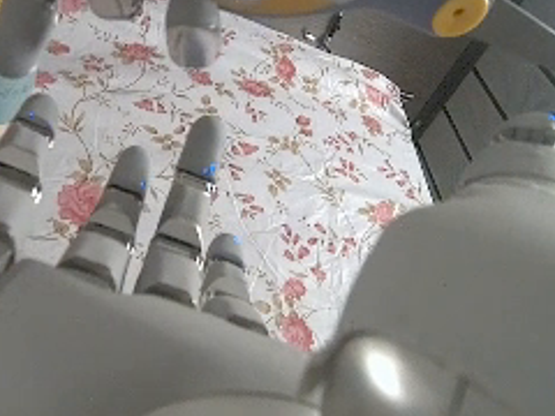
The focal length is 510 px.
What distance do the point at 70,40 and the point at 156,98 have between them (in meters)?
0.192

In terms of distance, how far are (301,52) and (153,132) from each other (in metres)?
0.501

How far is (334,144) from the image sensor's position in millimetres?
1034

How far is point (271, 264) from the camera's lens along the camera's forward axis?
77.1 cm

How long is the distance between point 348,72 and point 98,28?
587 millimetres

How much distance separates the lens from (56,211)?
65.3cm

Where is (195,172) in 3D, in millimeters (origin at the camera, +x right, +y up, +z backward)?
(-25, 10, -152)

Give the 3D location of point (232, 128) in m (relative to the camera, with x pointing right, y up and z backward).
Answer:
(-0.086, 0.135, -0.922)

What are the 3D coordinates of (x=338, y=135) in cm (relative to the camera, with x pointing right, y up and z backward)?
(11.8, 13.9, -106.1)

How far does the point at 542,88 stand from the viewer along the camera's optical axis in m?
1.900

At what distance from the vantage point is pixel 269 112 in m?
1.003

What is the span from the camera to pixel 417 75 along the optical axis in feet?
7.424

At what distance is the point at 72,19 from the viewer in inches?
36.52

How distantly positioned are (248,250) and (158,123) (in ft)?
0.849

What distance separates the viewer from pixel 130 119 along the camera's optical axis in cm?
82.4

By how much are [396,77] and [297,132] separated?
54.87 inches

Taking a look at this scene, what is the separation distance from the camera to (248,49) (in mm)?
1109
